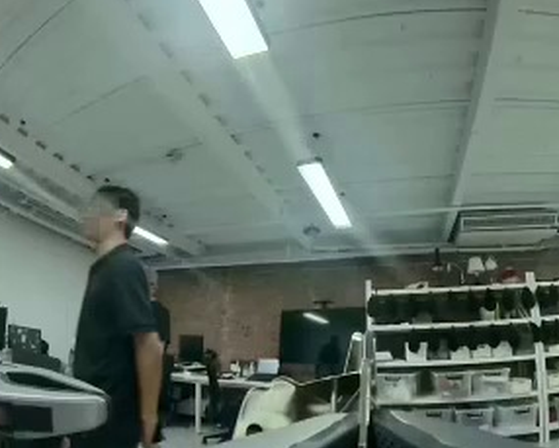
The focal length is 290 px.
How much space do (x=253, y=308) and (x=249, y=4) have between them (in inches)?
160.38

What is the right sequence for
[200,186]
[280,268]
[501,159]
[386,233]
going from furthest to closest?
[280,268]
[386,233]
[200,186]
[501,159]

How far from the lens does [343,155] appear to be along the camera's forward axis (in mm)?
2756

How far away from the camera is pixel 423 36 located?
152.8cm

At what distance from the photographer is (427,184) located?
2.93m

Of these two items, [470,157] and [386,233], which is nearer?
[470,157]

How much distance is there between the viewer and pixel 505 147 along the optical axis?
85.20 inches

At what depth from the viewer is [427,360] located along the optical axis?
9.086ft

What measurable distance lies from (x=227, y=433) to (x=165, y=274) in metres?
3.22

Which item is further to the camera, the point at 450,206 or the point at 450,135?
the point at 450,206

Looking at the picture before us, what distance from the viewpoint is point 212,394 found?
10.591 feet

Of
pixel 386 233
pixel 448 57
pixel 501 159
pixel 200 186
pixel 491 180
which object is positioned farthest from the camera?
pixel 386 233

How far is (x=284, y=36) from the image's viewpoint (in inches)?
68.91

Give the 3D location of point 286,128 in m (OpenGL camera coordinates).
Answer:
(0.037, 0.803, -2.524)

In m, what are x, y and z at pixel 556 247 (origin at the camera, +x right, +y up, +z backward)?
(3.802, -0.217, -2.968)

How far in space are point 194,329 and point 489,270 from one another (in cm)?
458.1

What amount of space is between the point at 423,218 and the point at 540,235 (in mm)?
1617

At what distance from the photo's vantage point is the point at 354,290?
4045 mm

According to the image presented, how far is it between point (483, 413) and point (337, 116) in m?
3.30

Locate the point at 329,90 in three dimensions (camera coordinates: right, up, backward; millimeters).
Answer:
(319, 967, -2086)

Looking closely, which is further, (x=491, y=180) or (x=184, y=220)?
(x=184, y=220)

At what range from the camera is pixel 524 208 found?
107.97 inches

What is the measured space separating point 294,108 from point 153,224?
10.020 ft
